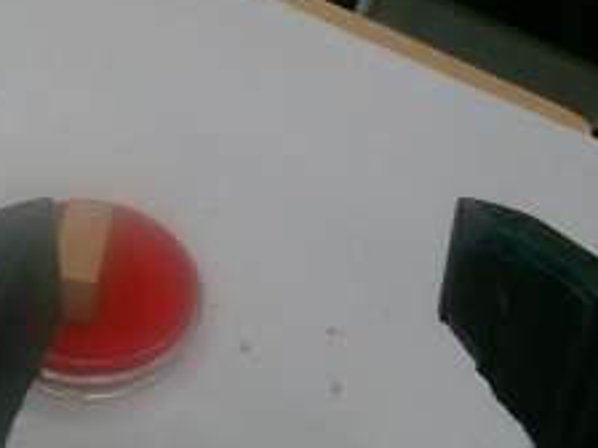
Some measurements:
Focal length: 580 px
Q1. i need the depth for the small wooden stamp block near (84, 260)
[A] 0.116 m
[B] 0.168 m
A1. B

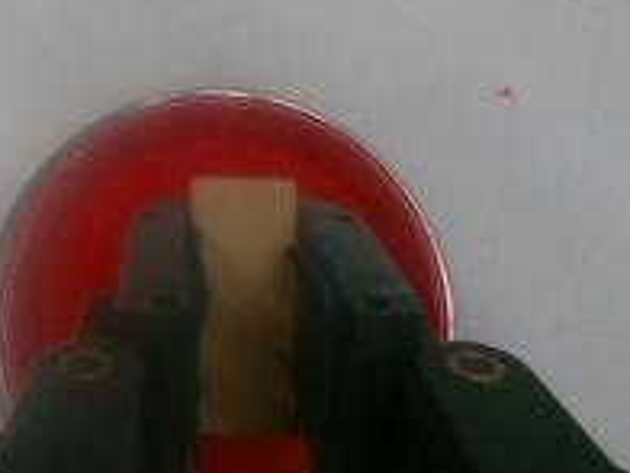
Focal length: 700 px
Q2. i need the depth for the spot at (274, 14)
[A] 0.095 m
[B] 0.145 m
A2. B

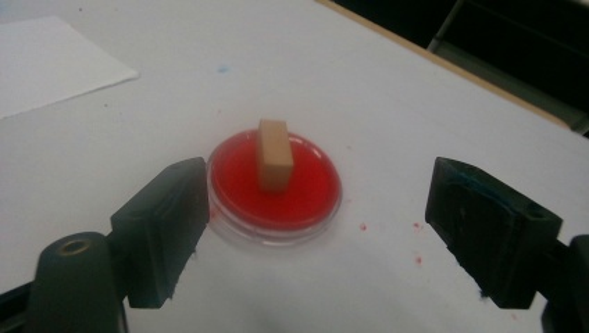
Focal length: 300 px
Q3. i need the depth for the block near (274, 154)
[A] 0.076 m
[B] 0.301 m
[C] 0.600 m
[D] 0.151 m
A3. D

